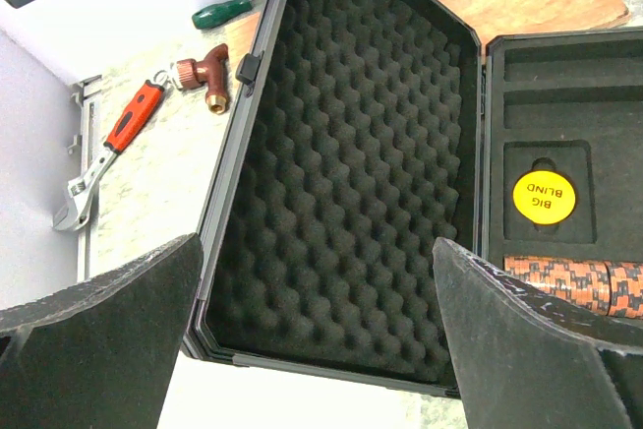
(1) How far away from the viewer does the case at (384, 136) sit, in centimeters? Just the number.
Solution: 32.9
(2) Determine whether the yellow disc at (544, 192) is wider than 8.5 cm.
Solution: No.
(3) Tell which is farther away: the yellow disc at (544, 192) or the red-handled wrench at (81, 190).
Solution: red-handled wrench
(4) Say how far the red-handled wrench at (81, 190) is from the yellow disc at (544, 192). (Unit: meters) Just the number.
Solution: 0.547
